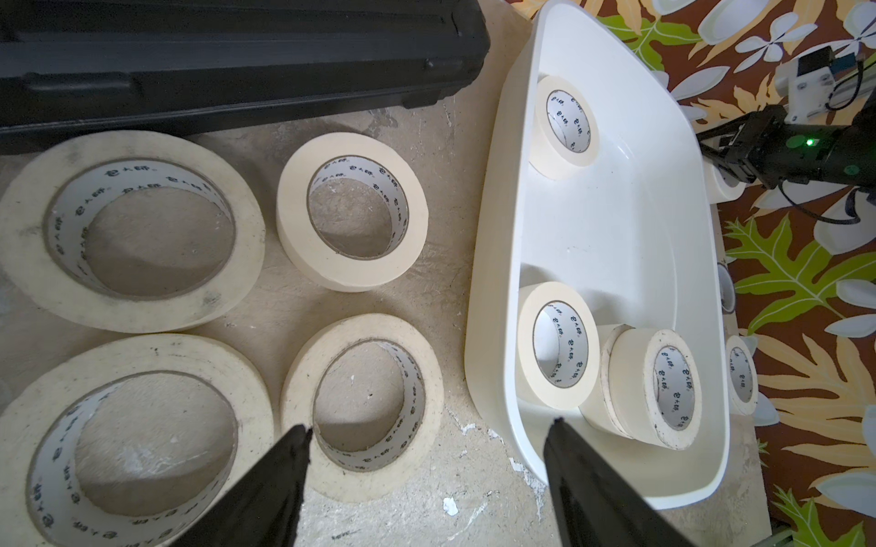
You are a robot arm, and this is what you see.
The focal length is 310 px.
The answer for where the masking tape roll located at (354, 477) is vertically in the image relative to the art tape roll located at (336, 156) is down.
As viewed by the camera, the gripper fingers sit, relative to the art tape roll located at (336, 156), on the right.
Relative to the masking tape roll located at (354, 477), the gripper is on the right.
